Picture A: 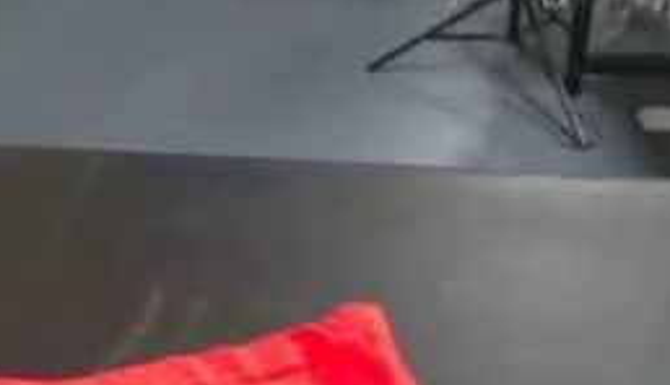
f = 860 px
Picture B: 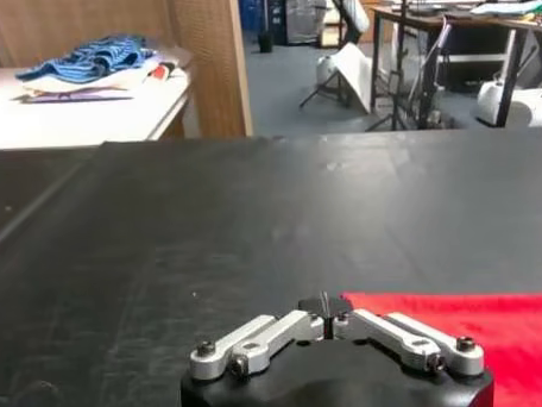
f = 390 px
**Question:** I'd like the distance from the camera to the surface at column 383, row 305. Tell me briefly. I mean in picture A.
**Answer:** Roughly 29.2cm from the viewpoint.

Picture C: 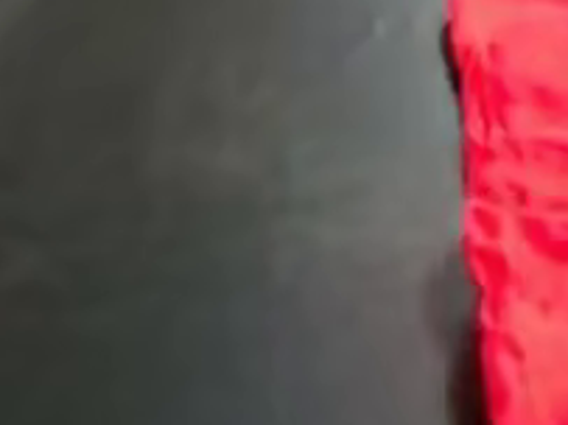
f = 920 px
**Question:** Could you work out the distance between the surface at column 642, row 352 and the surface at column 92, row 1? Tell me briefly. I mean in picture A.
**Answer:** About 269.6cm apart.

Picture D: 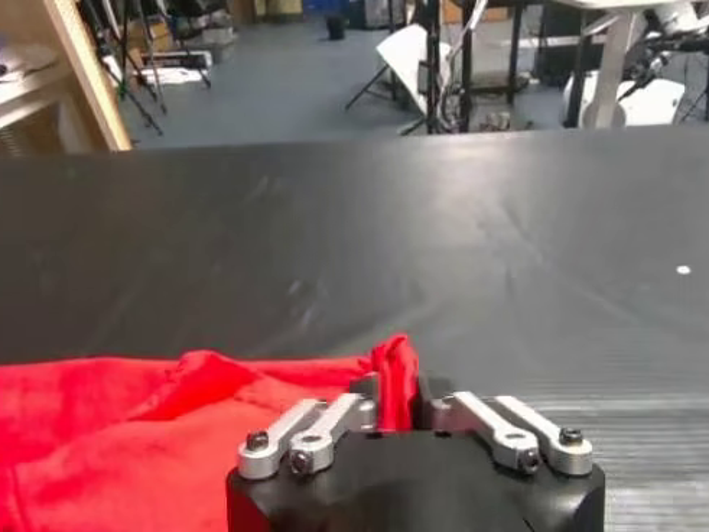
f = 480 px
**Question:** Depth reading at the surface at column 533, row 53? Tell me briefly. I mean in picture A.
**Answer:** 229.7cm or so.

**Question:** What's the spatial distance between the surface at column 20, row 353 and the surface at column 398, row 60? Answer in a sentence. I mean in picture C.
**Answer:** That's roughly 23.6cm.

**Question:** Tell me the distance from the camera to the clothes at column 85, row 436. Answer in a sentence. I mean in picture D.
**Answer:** It's about 20.1cm away.

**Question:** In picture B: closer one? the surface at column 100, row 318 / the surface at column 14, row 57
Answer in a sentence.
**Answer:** The closer one is the surface at column 100, row 318.

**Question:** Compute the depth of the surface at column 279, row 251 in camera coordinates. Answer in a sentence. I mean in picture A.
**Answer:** It's 31.9cm away.

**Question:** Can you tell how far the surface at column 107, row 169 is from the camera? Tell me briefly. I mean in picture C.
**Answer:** Depth: 39.5cm.

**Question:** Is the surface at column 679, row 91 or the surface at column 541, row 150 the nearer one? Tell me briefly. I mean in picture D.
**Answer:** Going with the surface at column 541, row 150.

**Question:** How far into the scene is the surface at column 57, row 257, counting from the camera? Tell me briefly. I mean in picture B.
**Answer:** Maybe 32.7cm.

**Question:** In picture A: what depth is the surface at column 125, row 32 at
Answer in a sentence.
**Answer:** I'd estimate 255.3cm.

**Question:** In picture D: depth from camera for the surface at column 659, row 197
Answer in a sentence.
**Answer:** I'd estimate 35.3cm.

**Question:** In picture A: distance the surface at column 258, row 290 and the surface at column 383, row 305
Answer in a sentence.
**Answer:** They're about 4.5cm apart.

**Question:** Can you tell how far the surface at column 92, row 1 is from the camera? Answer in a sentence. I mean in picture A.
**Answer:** Its depth is about 274.7cm.

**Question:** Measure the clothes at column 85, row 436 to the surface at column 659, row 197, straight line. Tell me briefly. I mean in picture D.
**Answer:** Somewhere around 39.8cm.

